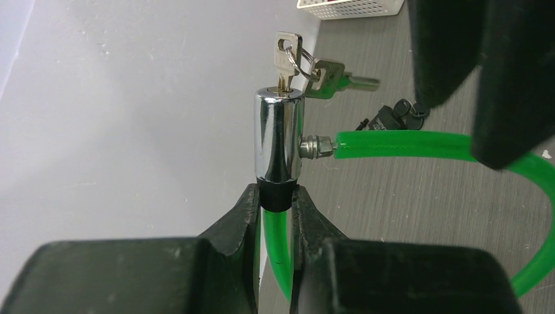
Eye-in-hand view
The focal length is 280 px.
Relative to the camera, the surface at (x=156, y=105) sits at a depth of 600mm.
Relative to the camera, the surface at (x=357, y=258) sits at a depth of 33mm.
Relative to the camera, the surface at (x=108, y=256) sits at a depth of 33mm.
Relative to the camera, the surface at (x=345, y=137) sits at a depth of 127mm.
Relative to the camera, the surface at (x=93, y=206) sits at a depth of 550mm.
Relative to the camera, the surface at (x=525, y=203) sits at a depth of 322mm.
